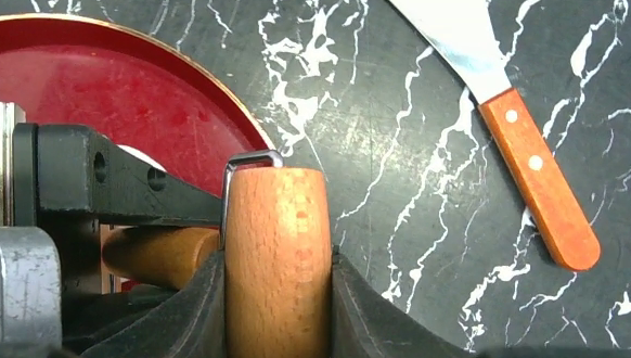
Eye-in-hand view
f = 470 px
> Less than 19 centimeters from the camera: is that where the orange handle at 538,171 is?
no
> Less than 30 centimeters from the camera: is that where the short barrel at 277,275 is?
yes
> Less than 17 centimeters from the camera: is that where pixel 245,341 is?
yes
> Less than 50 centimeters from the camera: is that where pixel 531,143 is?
yes
